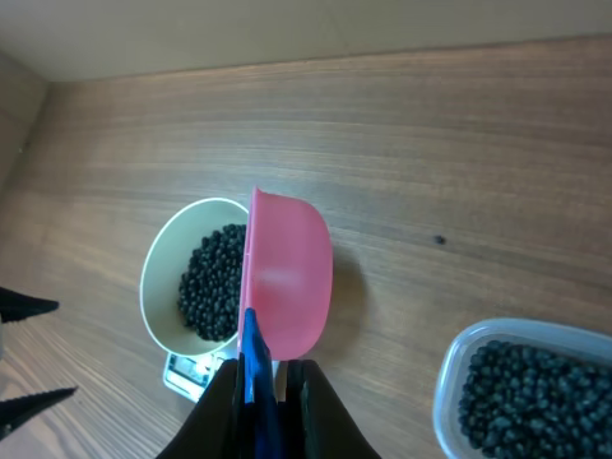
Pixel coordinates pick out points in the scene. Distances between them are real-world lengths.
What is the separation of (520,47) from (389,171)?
182 mm

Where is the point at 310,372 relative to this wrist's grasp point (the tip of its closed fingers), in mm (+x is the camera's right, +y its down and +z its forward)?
(8, -6, -11)

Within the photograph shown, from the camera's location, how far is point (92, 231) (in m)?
0.696

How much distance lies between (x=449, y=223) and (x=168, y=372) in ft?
1.226

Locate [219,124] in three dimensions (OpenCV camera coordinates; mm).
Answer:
(-133, -161, 626)

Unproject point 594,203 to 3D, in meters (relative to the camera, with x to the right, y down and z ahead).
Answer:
(0.248, -0.022, 0.373)

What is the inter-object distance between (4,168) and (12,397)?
0.526 m

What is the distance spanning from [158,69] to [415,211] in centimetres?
55.2

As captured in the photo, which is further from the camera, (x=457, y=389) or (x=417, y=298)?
(x=417, y=298)

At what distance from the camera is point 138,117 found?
73.5 centimetres

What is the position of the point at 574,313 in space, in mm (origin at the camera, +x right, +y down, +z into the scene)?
(220, 69, 355)

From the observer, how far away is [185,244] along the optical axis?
485 mm

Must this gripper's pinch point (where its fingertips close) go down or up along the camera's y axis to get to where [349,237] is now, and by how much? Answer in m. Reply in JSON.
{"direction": "up", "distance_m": 0.025}

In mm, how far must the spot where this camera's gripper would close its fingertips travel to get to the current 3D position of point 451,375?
264

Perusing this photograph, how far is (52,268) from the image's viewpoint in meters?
0.721

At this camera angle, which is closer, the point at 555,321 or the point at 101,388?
the point at 555,321

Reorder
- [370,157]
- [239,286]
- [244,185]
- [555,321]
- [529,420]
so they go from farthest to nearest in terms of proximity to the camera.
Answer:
[244,185]
[370,157]
[239,286]
[555,321]
[529,420]

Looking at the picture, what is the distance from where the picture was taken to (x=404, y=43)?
50.0 centimetres

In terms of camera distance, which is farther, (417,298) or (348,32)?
(348,32)

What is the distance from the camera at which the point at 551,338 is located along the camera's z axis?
0.297 m

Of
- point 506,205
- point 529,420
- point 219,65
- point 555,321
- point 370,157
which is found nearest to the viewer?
point 529,420

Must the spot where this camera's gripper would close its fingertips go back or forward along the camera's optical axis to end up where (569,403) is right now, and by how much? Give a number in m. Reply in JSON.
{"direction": "forward", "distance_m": 0.225}

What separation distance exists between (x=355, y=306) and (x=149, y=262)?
23.5cm

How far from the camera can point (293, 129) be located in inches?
21.82

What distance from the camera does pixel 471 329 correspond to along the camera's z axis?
12.56 inches

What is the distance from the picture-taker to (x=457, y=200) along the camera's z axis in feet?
1.400

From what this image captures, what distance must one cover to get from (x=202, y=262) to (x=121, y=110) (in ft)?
1.504
